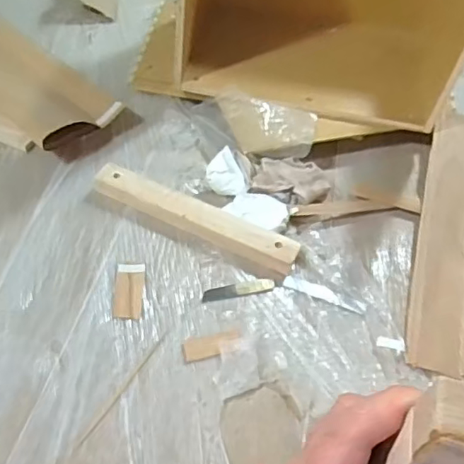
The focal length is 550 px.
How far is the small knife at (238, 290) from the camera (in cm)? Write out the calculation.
Edge pixels: (202, 297), (275, 283)
Physical size parallel to the image plane: about 9.2 cm
Size in the image = sqrt((275 - 202)^2 + (297 - 283)^2) = 74 px
Distance from the camera = focal length * physical size / size in the image = 550 * 9.2 / 74 = 68.4 cm
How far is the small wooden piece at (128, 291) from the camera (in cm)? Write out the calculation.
Edge pixels: (131, 264), (126, 319)
Physical size parallel to the image plane: about 6.8 cm
Size in the image = sqrt((131 - 126)^2 + (319 - 264)^2) = 55 px
Distance from the camera = focal length * physical size / size in the image = 550 * 6.8 / 55 = 68.0 cm
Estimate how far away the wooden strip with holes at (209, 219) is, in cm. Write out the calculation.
Edge pixels: (96, 177), (294, 262)
Physical size parallel to the image plane: about 29.0 cm
Size in the image = sqrt((294 - 96)^2 + (262 - 177)^2) = 215 px
Distance from the camera = focal length * physical size / size in the image = 550 * 29.0 / 215 = 74.2 cm
